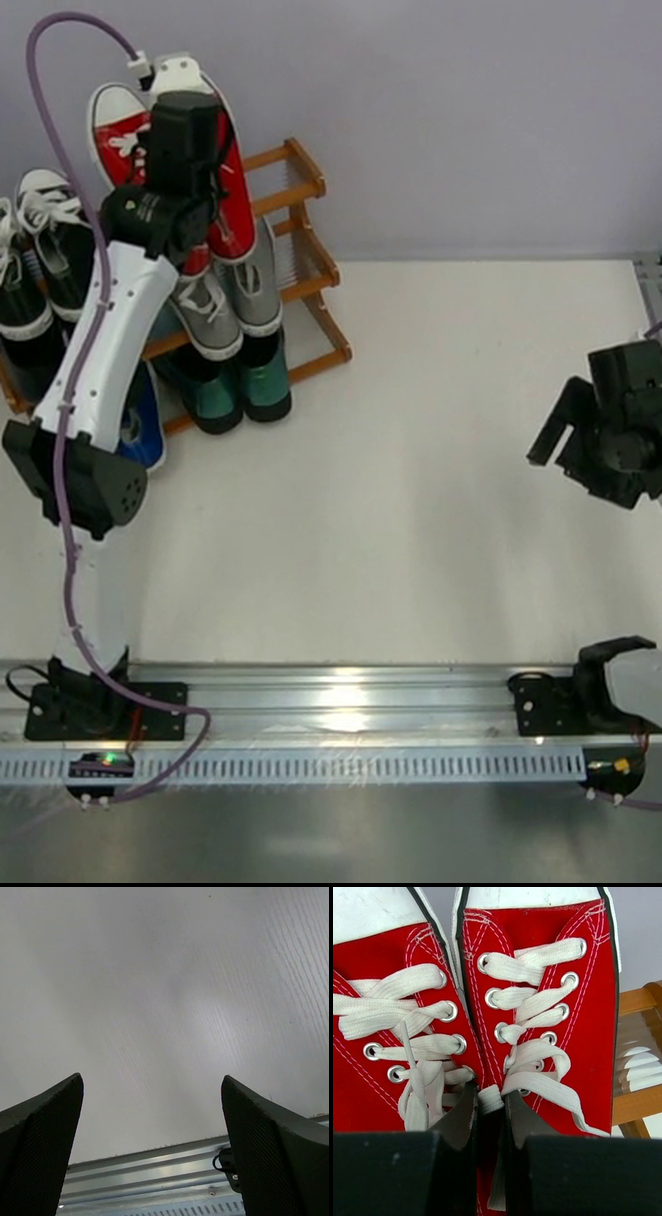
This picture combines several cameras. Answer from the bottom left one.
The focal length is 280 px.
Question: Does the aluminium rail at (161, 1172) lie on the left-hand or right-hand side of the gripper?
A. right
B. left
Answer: A

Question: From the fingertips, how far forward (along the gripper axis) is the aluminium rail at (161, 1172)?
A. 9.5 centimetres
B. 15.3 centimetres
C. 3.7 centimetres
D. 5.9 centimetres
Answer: C

